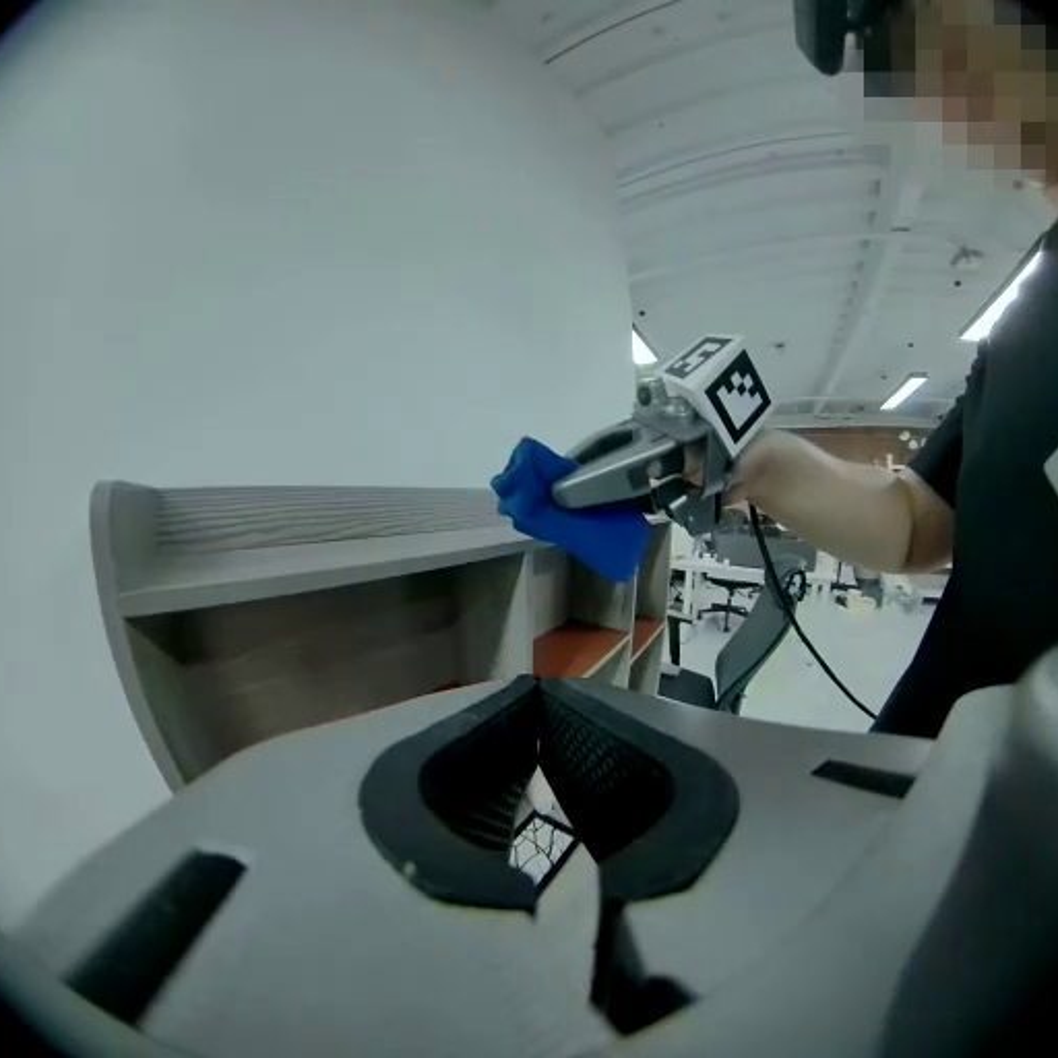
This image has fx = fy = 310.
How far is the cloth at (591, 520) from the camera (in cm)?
26.3
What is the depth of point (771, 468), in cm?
22.9
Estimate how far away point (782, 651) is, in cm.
236.4
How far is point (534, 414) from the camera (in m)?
0.522
